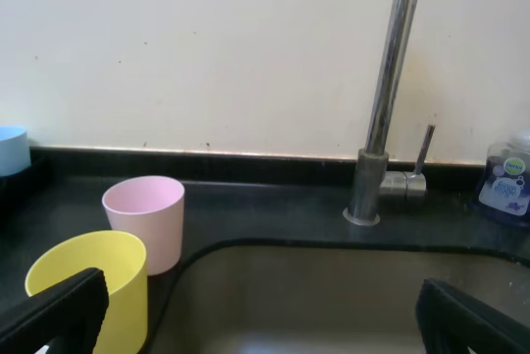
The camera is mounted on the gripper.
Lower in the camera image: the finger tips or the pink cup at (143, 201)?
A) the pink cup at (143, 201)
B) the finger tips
B) the finger tips

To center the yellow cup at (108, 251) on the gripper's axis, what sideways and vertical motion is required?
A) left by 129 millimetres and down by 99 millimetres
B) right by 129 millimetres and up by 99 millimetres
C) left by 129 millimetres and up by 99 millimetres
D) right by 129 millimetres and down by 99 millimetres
A) left by 129 millimetres and down by 99 millimetres

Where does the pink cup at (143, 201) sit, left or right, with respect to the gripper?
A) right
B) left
B) left

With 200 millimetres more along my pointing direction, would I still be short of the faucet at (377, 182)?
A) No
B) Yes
B) Yes

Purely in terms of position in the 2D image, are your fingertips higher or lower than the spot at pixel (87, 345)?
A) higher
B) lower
A) higher

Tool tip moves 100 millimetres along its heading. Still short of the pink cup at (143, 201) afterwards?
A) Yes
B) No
A) Yes

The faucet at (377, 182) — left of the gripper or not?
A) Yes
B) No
B) No

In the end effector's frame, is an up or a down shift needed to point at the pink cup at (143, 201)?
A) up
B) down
B) down

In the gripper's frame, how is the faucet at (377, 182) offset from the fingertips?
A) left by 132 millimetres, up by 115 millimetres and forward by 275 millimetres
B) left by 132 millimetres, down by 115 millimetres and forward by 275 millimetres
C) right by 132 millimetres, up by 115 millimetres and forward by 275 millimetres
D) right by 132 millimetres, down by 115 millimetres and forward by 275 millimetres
D) right by 132 millimetres, down by 115 millimetres and forward by 275 millimetres

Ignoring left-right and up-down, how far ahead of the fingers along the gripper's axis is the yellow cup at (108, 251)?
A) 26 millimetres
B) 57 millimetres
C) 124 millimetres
C) 124 millimetres

